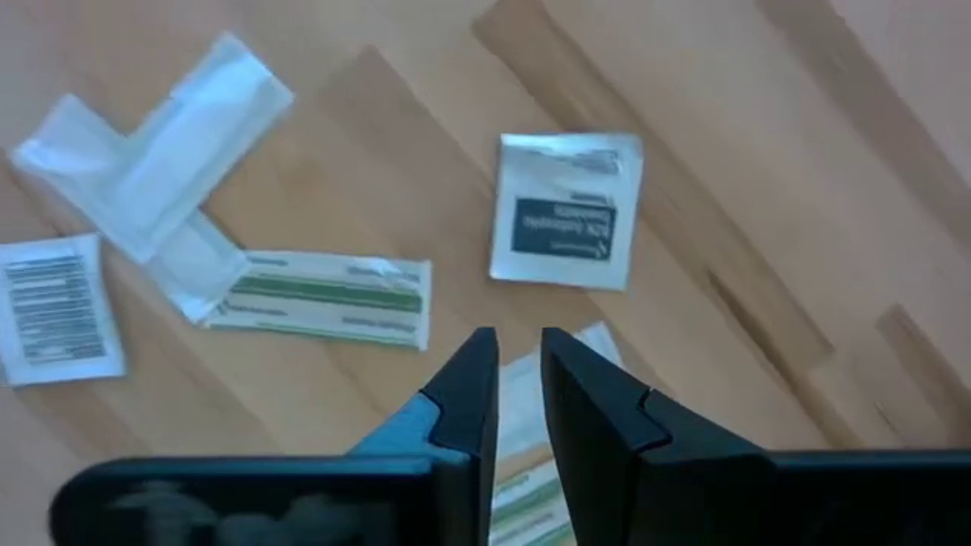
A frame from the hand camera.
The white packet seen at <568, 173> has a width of 5.0 cm.
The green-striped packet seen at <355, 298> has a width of 3.2 cm.
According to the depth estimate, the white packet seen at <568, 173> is 18.1 cm from the camera.
